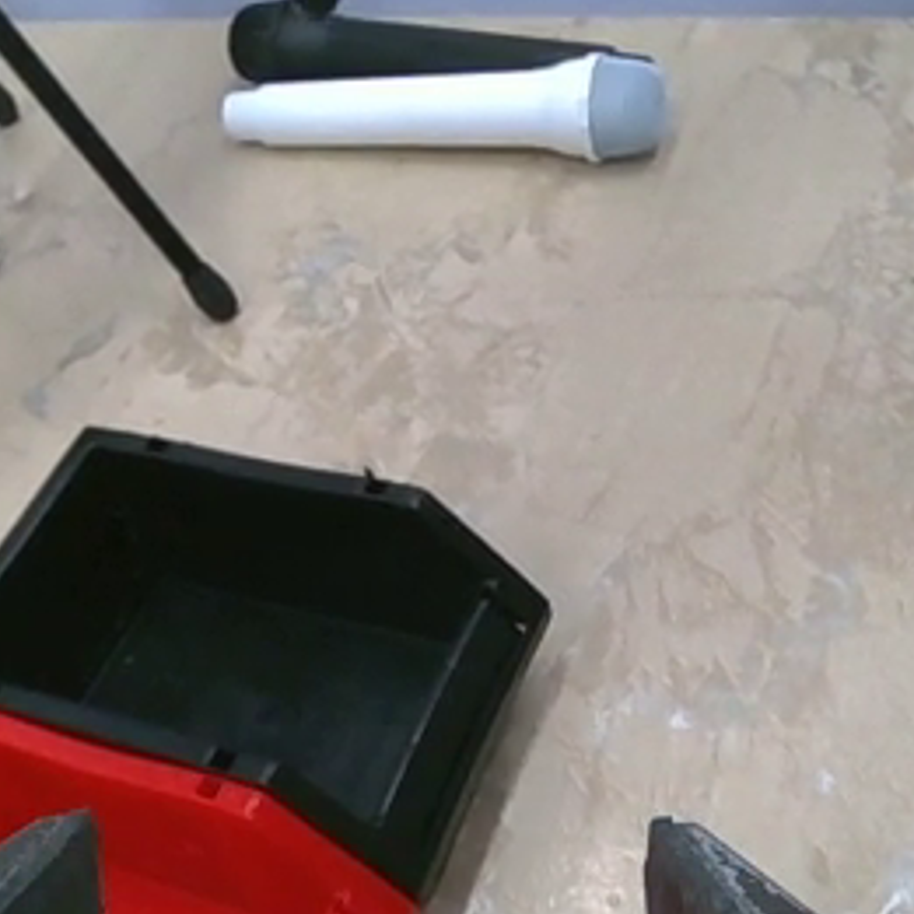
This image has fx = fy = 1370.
Prompt: How long is the black bin at 299,632 please?
1: 18.2 centimeters
2: 39.6 centimeters
Response: 1: 18.2 centimeters

Prompt: So how far away from us is the black bin at 299,632 in this picture?
1: 53.1 centimeters
2: 112.7 centimeters
Response: 1: 53.1 centimeters

